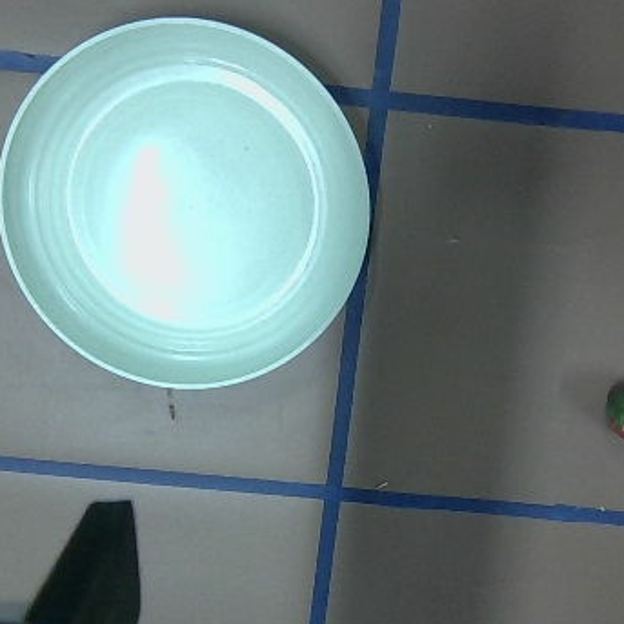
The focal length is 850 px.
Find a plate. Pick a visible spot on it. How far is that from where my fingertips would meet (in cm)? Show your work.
Where the fingertips would meet: at (390, 518), depth ≈ 15.9 cm
Plate: at (182, 210), depth ≈ 46.3 cm
Ahead = object depth − fingertip depth = 46.3 − 15.9 = 30.4 cm
Right of the fingertips ≈ -9.1 cm
Down from the fingertips ≈ -9.4 cm
Total distance = √(ahead² + right² + down²) = √(30.4² + (-9.1)² + (-9.4)²) = 33.1 cm
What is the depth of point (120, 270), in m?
0.471
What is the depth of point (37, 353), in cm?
49.2
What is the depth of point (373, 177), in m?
0.465
